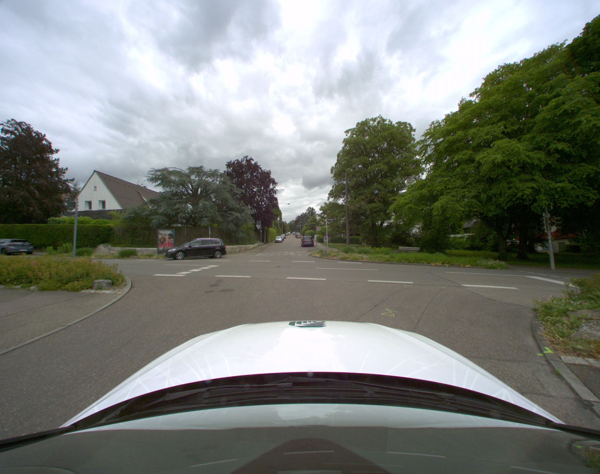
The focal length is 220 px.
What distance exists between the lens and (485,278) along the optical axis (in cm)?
864

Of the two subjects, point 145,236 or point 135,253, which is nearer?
point 135,253

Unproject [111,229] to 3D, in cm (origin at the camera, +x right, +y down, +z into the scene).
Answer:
(-1960, -64, 2282)

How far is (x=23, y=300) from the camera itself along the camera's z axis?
580 cm

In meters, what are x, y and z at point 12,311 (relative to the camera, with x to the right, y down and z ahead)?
(-6.44, 1.65, 4.96)

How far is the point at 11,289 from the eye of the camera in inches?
280

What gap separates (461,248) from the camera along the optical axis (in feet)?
99.9

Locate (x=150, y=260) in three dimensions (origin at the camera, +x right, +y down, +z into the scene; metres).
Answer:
(-11.31, 1.78, 16.54)

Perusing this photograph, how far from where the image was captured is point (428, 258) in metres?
13.7

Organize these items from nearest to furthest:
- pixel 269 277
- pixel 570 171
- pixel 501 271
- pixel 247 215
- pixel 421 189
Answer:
pixel 269 277 < pixel 501 271 < pixel 570 171 < pixel 421 189 < pixel 247 215

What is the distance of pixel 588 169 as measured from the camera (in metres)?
12.0

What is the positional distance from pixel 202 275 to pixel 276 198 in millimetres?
37526

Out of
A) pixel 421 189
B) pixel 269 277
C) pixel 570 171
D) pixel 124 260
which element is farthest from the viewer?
pixel 421 189

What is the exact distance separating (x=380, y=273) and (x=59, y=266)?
38.6 ft

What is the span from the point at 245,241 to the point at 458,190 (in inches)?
1028

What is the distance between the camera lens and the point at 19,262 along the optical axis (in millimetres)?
8342

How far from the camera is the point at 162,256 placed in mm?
18890

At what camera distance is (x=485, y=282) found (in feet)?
25.3

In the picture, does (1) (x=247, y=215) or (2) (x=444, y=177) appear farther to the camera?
(1) (x=247, y=215)

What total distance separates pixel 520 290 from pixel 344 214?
22.6 m

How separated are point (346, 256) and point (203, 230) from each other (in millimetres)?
17749

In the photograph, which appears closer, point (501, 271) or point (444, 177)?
point (501, 271)

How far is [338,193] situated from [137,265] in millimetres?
23790
